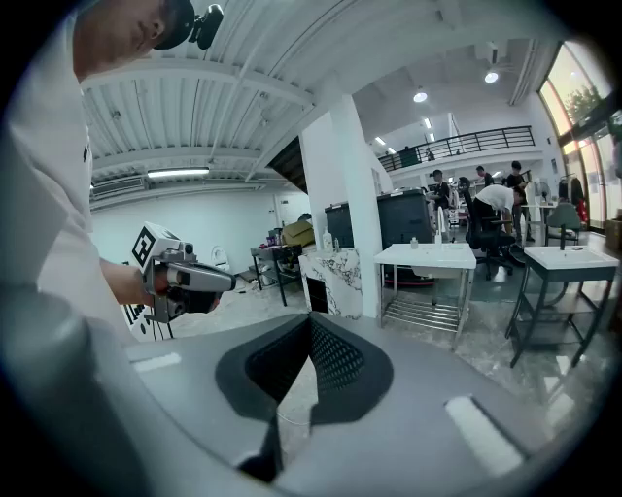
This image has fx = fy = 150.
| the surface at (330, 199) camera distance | 2.28 m |
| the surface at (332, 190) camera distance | 2.28 m |
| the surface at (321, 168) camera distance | 2.19 m |
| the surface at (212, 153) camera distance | 2.05 m |
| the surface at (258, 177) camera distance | 3.89 m |
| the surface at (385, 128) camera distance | 4.31 m |
